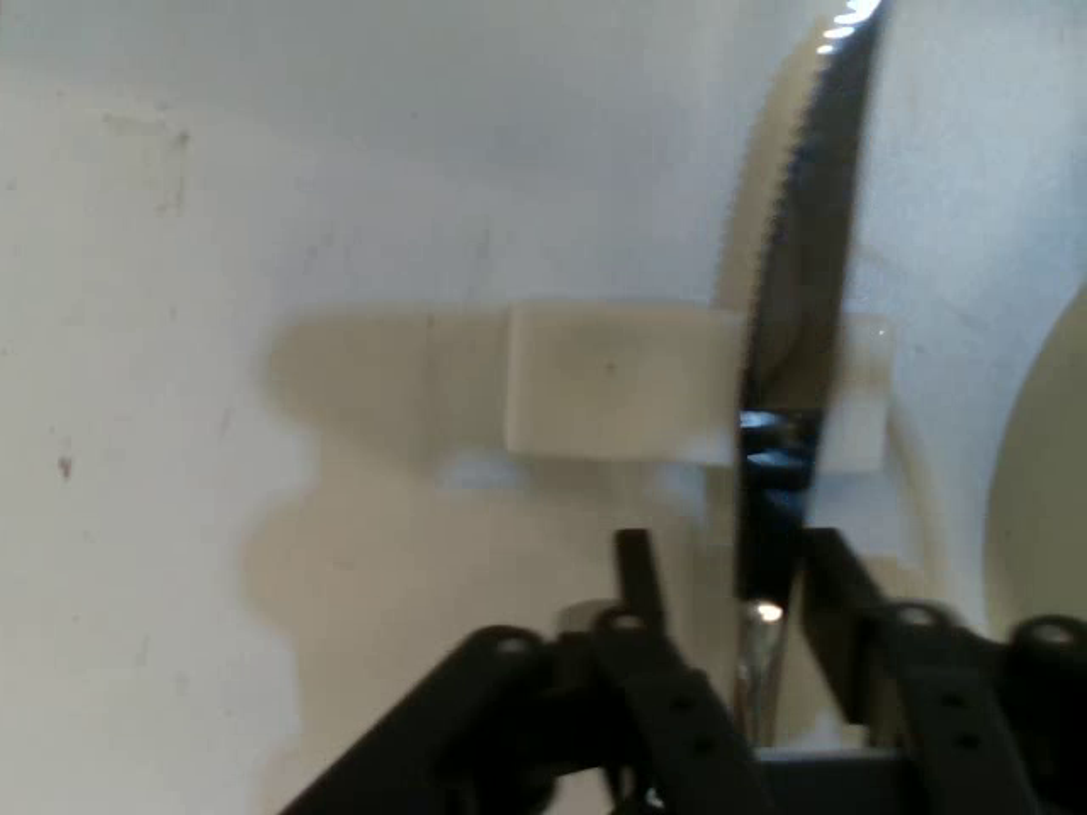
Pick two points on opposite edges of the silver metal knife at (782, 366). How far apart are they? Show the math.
True size ≈ 1.7 cm
Endpoints: (745, 361), (833, 374)
Size in the image = √((833 - 745)² + (374 - 361)²) = 89 px
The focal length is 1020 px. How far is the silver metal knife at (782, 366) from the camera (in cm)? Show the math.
Distance = focal length × true size / size in the image = 1020 × 1.7 / 89 = 19.5 cm
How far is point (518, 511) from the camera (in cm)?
22.4
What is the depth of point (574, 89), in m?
0.213
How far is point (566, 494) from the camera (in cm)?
22.3
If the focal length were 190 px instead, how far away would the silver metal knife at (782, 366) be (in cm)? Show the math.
Distance = focal length × true size / size in the image = 190 × 1.7 / 89 = 3.6 cm
